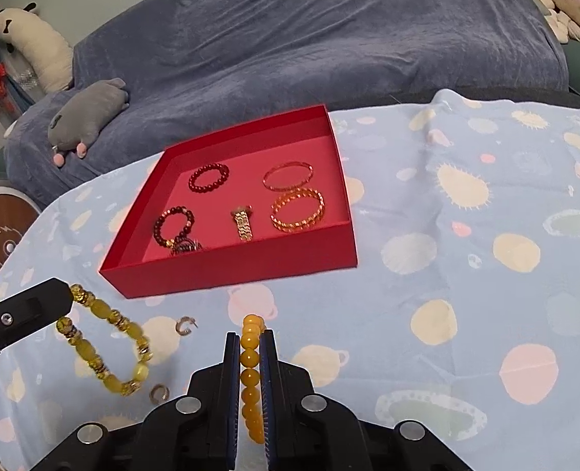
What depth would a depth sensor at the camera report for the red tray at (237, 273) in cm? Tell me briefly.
Maybe 26.6 centimetres.
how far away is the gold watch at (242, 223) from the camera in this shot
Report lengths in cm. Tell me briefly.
Depth: 32.5 centimetres.
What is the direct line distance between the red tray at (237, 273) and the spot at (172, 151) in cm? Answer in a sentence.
It's about 27.1 centimetres.
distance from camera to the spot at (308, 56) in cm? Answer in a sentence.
I'd estimate 93.7 centimetres.
